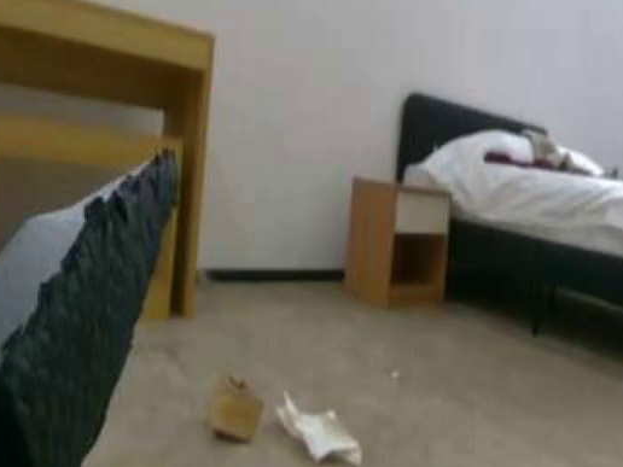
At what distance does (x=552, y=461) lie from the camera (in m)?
1.411

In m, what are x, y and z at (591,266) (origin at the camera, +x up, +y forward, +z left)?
(-0.104, 2.383, -1.187)

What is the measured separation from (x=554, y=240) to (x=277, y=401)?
1519 millimetres

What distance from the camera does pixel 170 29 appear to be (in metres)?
2.135

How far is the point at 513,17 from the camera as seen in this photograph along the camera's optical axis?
3650 millimetres

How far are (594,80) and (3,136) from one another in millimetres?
3911

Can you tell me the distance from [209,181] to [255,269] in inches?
15.92

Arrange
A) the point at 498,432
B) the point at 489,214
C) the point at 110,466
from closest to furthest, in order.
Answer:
1. the point at 110,466
2. the point at 498,432
3. the point at 489,214

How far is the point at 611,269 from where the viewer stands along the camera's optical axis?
7.574ft

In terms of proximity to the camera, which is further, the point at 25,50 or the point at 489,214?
the point at 489,214

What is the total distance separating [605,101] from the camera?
14.068ft

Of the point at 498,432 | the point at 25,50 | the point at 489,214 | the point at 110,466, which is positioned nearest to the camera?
the point at 110,466

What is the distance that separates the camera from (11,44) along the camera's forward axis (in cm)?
204.9

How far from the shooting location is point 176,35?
2147 mm

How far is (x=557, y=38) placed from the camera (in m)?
3.902

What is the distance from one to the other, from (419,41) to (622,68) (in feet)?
7.040

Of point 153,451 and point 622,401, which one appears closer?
point 153,451

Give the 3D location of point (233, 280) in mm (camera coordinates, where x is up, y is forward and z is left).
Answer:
(-161, 2868, 357)

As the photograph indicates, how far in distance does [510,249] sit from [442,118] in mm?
897

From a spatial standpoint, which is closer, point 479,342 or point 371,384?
point 371,384

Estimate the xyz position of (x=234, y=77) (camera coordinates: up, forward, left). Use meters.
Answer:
(0.545, 2.730, 0.343)

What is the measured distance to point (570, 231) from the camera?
8.028 ft

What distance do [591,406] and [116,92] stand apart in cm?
192.7
